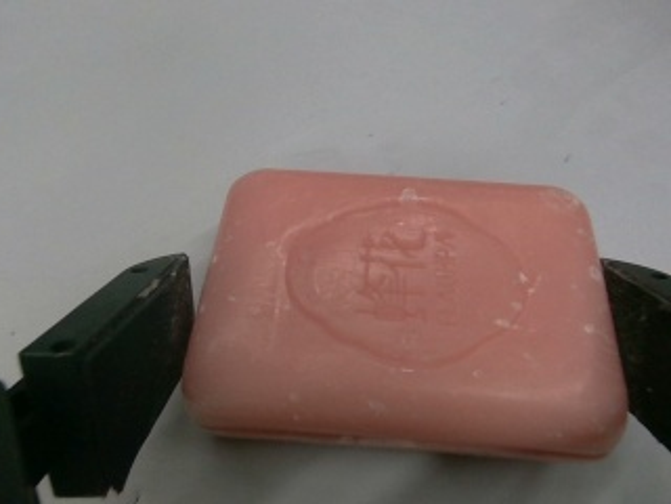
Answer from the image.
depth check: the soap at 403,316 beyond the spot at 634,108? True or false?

False.

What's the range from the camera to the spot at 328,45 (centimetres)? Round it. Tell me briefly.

15 cm from the camera.

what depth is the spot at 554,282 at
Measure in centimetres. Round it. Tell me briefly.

Looks like 7 cm.

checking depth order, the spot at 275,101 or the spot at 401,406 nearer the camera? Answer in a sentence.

The spot at 401,406 is in front.

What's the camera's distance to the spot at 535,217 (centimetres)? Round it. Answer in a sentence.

I'd say 8 cm.

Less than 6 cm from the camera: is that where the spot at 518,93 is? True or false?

False.

